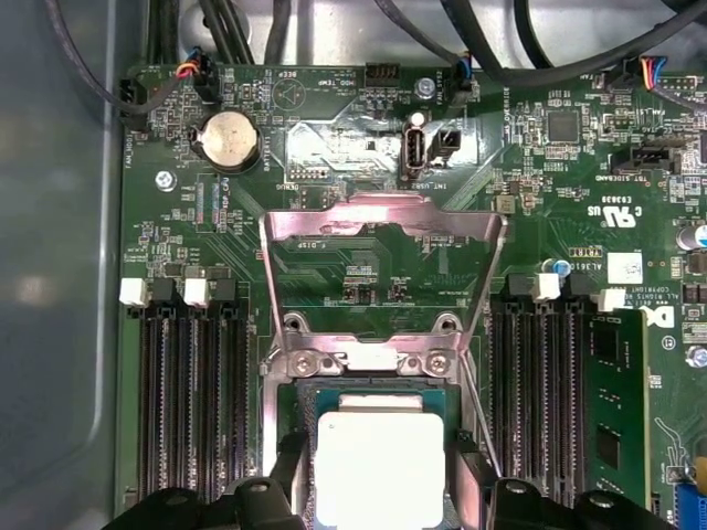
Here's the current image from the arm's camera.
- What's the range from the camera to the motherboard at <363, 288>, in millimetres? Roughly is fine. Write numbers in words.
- One hundred fifty-nine millimetres
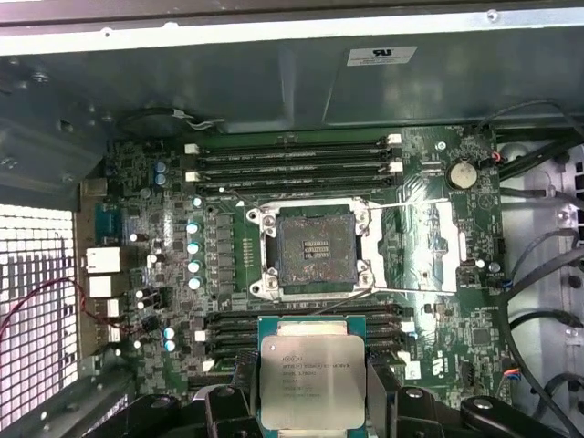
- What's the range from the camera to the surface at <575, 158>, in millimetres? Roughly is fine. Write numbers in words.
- Two hundred eighty millimetres
